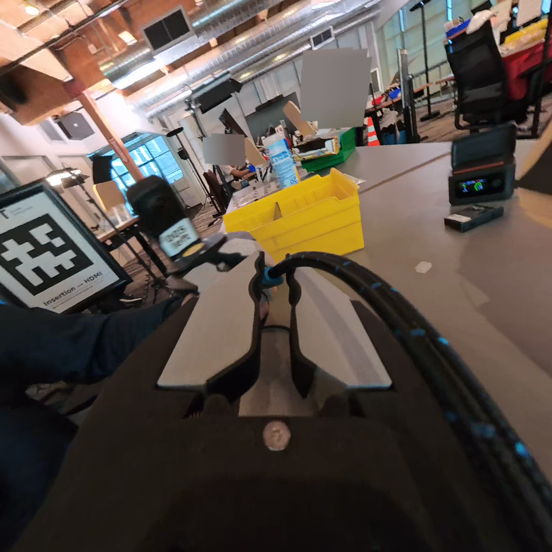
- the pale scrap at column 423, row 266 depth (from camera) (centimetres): 30
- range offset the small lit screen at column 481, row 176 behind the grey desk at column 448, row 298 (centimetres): 10
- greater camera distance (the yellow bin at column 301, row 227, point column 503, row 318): yellow bin at column 301, row 227
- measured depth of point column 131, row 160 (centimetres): 449
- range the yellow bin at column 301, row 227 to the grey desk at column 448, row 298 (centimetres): 21
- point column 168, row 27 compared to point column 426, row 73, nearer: point column 168, row 27
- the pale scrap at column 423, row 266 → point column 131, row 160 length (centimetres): 561
